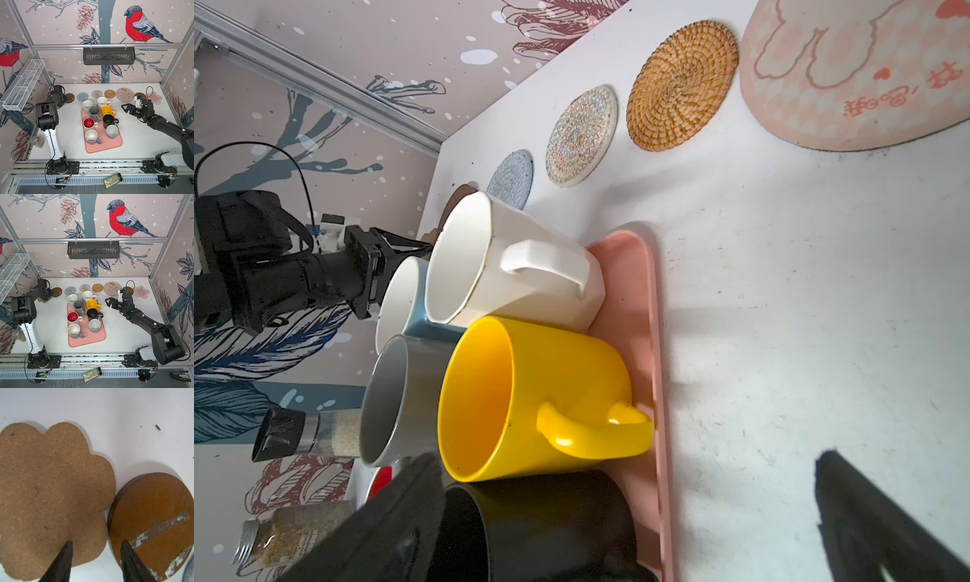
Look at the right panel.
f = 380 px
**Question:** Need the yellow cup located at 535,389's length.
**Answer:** Around 117 millimeters, longest side.

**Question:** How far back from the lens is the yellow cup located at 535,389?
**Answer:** Approximately 191 millimeters.

